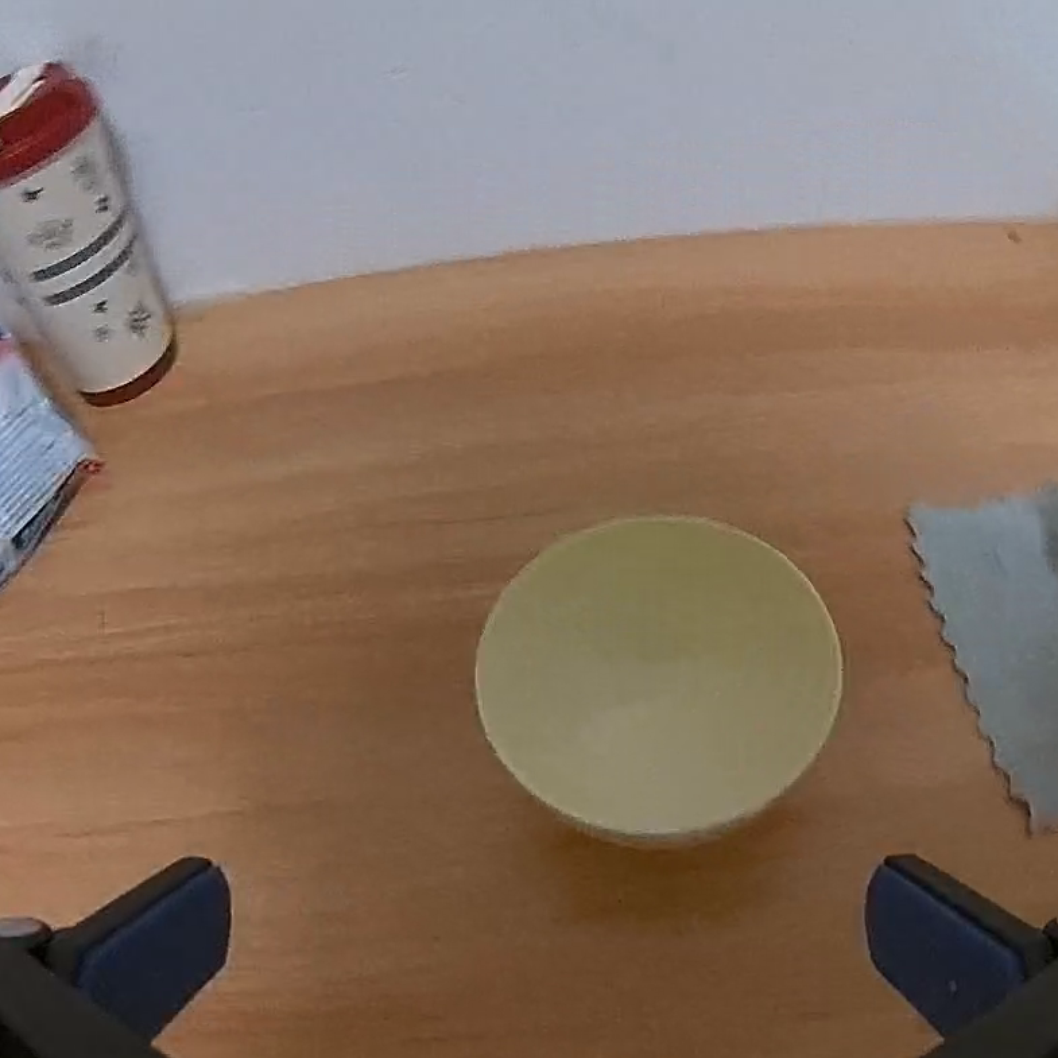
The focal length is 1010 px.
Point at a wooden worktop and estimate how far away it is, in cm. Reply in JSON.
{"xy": [309, 534], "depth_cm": 45.8}
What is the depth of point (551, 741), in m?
0.335
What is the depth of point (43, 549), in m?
0.475
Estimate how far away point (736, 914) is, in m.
0.342
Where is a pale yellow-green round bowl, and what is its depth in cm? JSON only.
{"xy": [659, 678], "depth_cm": 36.0}
